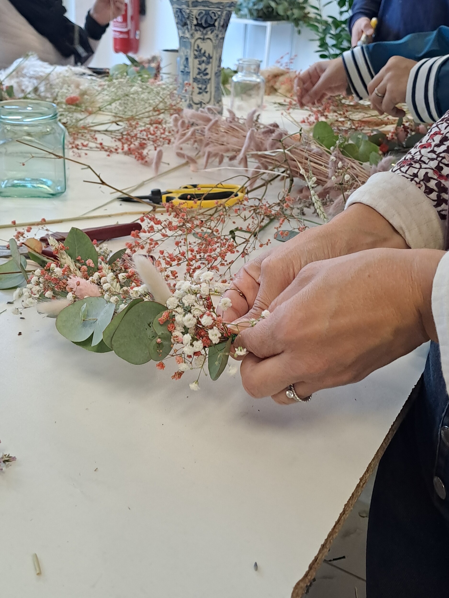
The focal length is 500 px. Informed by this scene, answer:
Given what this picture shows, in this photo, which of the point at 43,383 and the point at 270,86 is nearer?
the point at 43,383

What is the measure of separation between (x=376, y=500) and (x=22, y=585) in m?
0.45

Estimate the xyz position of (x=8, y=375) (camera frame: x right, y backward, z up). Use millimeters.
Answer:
(-222, -509, -79)

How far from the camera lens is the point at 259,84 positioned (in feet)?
4.76

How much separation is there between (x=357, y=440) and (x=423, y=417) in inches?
6.5

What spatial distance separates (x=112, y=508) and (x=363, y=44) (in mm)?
1515

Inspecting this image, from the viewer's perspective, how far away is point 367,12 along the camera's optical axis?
6.14 ft

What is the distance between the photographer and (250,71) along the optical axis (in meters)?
1.43

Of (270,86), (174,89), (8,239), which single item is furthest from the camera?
(270,86)

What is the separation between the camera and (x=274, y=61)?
4402mm

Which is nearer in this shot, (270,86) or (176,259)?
(176,259)

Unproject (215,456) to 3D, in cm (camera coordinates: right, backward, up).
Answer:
(-1, -43, -14)

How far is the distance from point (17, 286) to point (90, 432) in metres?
0.28

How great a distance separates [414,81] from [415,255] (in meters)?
0.76

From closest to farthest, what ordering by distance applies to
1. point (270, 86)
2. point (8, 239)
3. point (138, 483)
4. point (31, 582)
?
point (31, 582), point (138, 483), point (8, 239), point (270, 86)

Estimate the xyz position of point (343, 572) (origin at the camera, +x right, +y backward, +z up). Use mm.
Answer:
(221, -919, -508)

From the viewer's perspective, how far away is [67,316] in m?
0.52

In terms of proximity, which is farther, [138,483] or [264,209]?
[264,209]

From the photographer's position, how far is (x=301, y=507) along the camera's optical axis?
0.40 metres

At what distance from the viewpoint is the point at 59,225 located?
857 mm

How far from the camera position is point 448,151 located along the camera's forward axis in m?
0.65

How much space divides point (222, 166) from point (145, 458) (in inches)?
35.9

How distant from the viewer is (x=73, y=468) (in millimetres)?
414
